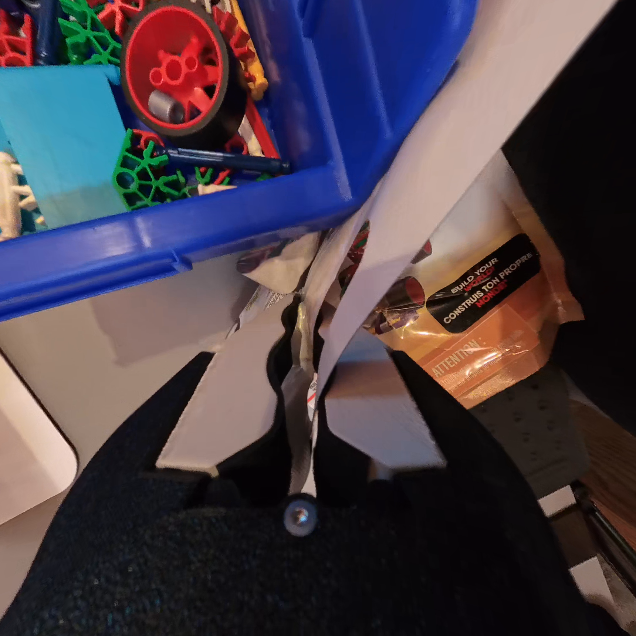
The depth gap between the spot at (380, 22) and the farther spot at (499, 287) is 0.144 meters.
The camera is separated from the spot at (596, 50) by 0.155 meters.
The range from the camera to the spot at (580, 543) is 0.302 meters.
